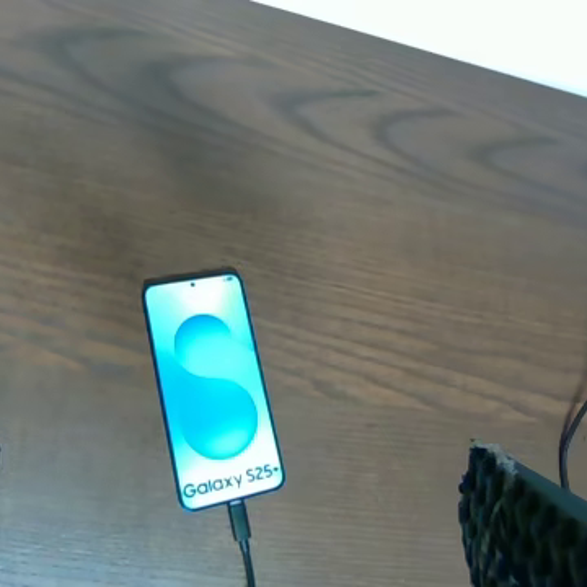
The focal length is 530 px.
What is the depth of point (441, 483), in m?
0.408
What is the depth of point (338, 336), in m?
0.420
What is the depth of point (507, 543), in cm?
8.7
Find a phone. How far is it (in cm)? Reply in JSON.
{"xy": [219, 429], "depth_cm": 36.9}
